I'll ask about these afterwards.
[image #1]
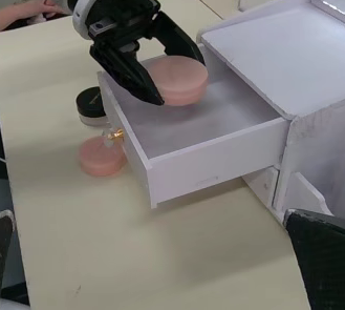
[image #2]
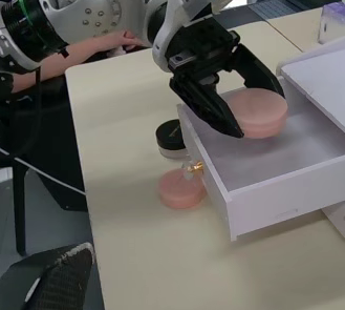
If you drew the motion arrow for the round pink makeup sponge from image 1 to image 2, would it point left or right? Right.
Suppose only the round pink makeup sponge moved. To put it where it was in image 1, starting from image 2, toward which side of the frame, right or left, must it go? Left.
